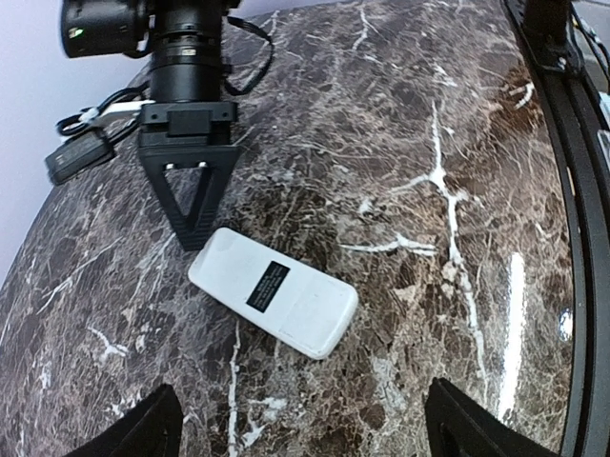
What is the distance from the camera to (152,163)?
186 millimetres

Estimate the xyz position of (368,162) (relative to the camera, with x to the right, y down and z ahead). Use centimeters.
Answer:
(6.3, -5.9, 27.9)

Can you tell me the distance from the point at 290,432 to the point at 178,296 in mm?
147

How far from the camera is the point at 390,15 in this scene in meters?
0.417

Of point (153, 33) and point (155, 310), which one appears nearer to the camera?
point (153, 33)

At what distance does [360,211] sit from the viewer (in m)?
0.256

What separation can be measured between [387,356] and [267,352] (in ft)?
0.273

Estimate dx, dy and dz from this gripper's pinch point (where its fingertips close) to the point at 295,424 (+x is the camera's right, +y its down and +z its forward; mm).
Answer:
(-3, 73, 96)

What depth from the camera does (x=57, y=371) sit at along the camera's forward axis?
0.263 metres

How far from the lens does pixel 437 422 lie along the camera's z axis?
82 mm

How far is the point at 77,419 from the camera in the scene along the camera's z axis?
0.229 metres

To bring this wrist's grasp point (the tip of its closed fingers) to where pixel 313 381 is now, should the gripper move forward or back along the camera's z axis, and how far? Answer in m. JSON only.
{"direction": "forward", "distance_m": 0.108}

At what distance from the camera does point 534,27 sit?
285mm

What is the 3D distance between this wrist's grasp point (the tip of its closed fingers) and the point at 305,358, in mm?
122

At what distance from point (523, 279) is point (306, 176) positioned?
0.655 feet

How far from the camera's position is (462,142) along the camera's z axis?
10.26 inches

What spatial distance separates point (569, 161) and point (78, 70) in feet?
2.527

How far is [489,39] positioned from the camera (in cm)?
32.9

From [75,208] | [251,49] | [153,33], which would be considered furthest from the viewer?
[251,49]

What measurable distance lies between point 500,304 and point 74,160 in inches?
12.19

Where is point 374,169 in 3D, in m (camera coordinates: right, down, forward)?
(0.066, -0.051, 0.274)

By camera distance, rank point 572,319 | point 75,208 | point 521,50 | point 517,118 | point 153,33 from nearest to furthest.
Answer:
point 572,319, point 153,33, point 517,118, point 521,50, point 75,208

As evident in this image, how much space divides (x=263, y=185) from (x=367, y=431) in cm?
22.4

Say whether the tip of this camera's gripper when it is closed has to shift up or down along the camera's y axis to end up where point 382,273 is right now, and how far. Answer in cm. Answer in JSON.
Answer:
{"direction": "up", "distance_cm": 2.3}

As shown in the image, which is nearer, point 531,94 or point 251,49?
point 531,94

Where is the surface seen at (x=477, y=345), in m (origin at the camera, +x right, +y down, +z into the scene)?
(0.115, 0.074, 0.179)

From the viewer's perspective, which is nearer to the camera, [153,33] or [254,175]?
[153,33]
